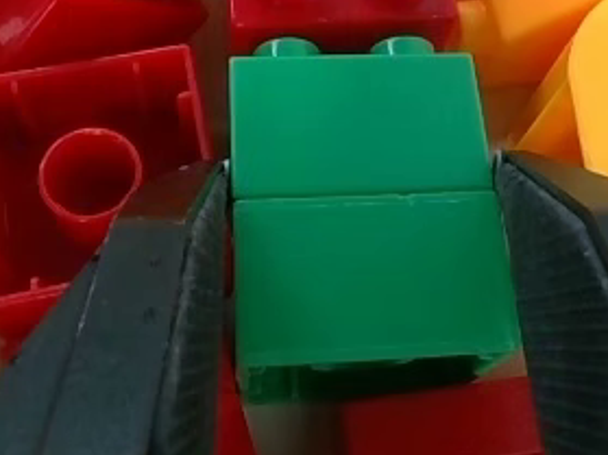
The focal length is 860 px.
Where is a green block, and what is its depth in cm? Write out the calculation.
Location: (371, 294)
Endpoints: (235, 302), (510, 291)
Size in pixels = √((510 - 235)² + (302 - 291)²) = 275 px
Real size ≈ 3.1 cm
Distance from the camera = focal length · real size / size in pixels = 860 · 3.1 / 275 = 9.7 cm
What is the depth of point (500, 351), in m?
0.10
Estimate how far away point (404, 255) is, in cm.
9.7
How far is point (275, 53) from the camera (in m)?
0.11
